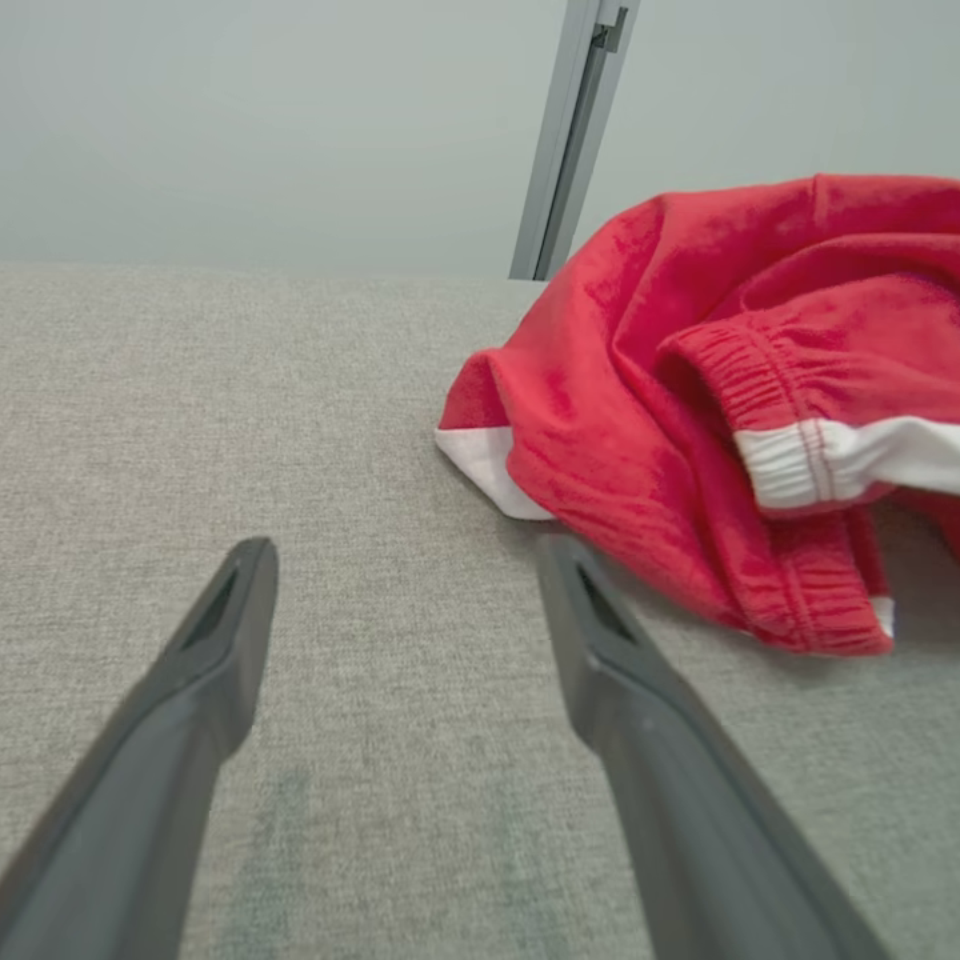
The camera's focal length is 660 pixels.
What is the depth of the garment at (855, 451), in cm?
18.4
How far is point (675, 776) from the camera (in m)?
0.065
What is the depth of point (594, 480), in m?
0.183
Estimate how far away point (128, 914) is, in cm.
5.7
